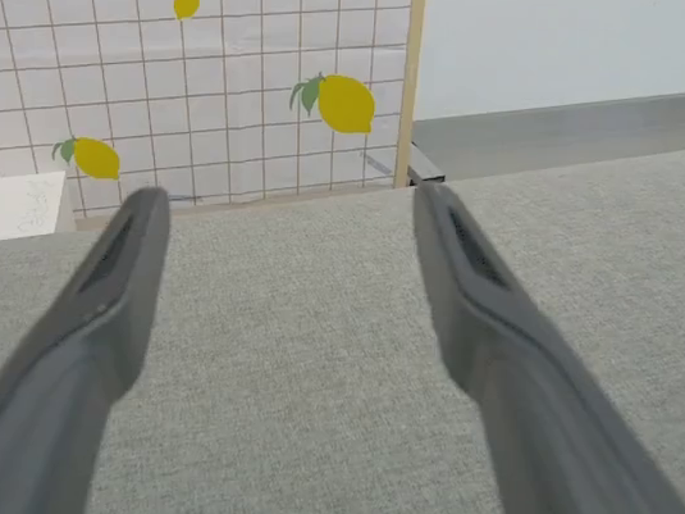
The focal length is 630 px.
Q: Length of the straight line joining the spot at pixel (240, 98) and the spot at pixel (665, 267), in cm? Just the number.
A: 59
Q: What's the depth of the spot at pixel (665, 267) in this frame, in cm? Just the number.
A: 30
Q: Depth to the spot at pixel (240, 98), please. (in cm) Just the number.
A: 78
Q: how far away is the spot at pixel (297, 364) from the camera in this shot
(in cm) Just the number.
A: 23
Q: Which is further off, the spot at pixel (377, 236) or the spot at pixel (535, 410)?
A: spot at pixel (377, 236)
Q: Tell me the distance from the viewpoint to the spot at pixel (224, 186). (in cm) Just the number.
A: 85
Q: What distance is there between the spot at pixel (224, 186) and the spot at pixel (535, 410), in cm? Just the number.
A: 81
